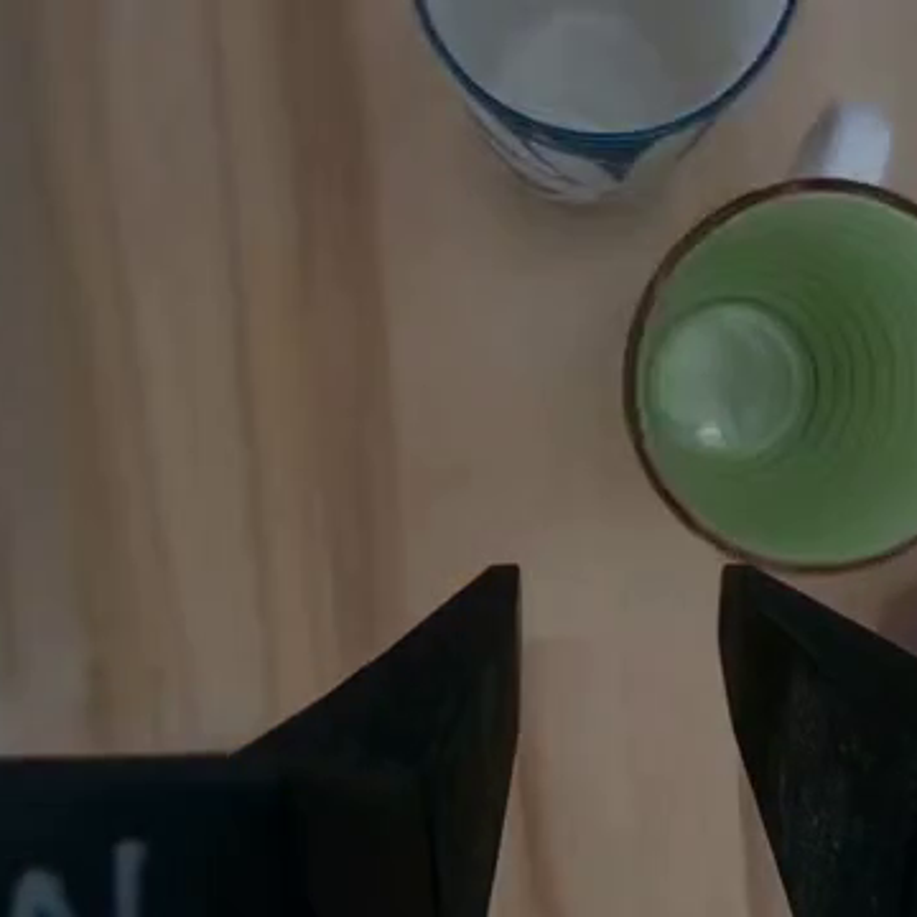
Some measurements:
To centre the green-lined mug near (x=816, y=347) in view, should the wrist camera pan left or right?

right

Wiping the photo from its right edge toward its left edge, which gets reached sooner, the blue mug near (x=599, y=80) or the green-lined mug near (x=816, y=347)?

the green-lined mug

